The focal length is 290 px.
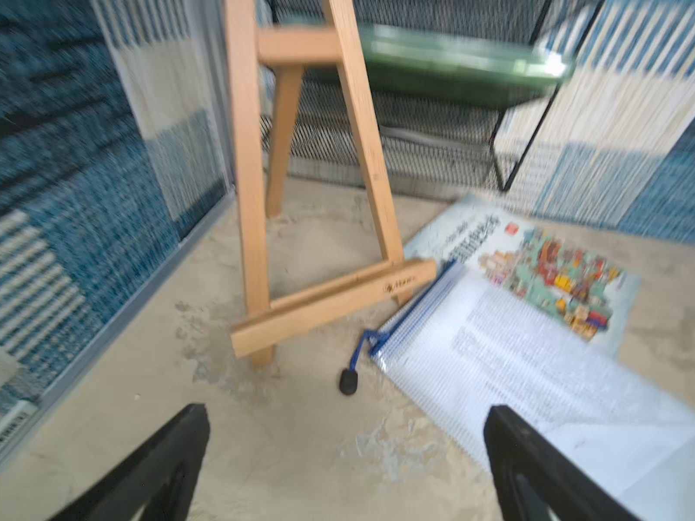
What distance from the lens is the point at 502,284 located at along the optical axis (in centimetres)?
31.9

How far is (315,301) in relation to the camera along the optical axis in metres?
0.23

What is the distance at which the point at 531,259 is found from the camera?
0.34 metres

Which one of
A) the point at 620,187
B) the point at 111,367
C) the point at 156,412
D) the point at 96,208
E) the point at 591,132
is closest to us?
the point at 156,412

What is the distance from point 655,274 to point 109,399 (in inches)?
23.09

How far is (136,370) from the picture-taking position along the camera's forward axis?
244 millimetres

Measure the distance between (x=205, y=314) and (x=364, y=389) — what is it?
0.540 feet

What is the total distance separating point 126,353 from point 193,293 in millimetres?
73

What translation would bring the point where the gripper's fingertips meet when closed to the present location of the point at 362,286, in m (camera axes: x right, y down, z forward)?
(0.011, -0.029, 0.144)

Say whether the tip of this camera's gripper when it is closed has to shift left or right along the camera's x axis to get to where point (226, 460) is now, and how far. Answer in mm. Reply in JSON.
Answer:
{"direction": "left", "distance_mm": 83}

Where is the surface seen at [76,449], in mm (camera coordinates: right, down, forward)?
(-184, 121, 204)

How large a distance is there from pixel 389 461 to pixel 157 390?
0.18 m

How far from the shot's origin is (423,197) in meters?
0.46

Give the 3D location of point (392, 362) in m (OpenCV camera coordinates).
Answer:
(0.039, 0.082, 0.252)

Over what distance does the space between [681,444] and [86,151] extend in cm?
56.8

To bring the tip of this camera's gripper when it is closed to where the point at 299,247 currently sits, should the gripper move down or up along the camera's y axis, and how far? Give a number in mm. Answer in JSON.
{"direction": "up", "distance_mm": 63}

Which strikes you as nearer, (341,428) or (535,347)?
(341,428)

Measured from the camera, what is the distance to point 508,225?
0.38m

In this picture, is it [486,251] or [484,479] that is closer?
[484,479]

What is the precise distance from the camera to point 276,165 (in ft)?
1.03

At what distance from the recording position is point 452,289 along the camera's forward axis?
0.29 m

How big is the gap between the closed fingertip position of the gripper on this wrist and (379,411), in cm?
14.9

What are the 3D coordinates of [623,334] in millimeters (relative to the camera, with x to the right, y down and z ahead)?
(280, 70, 292)

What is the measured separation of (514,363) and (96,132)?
0.46 m

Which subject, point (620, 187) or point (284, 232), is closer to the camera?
point (284, 232)

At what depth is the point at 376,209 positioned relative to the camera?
9.44 inches

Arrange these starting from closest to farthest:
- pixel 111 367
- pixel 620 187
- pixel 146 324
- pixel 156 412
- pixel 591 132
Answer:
pixel 156 412
pixel 111 367
pixel 146 324
pixel 591 132
pixel 620 187
